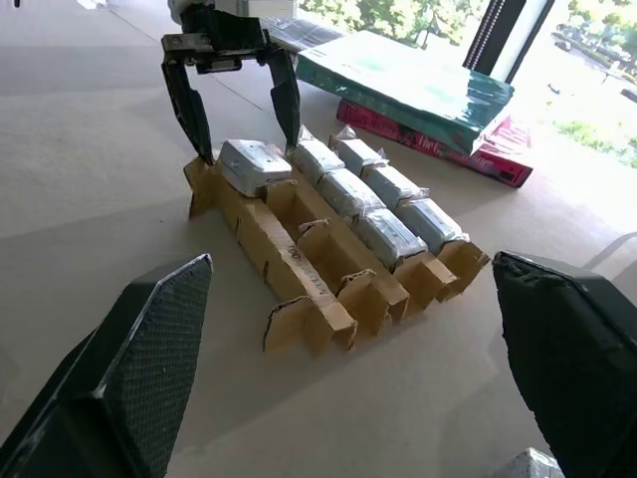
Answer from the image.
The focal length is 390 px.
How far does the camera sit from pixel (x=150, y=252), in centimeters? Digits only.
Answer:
27.2
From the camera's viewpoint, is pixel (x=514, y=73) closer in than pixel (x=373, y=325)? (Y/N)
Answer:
N
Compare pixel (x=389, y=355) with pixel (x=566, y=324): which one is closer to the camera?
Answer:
pixel (x=566, y=324)
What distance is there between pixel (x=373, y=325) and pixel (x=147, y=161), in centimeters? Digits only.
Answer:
23.7
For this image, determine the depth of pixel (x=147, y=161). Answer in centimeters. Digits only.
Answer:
34.2
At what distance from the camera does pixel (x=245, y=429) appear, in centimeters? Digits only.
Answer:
20.0
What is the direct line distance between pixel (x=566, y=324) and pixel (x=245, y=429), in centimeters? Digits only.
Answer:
17.4
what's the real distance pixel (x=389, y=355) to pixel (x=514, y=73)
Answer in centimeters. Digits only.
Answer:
81.5
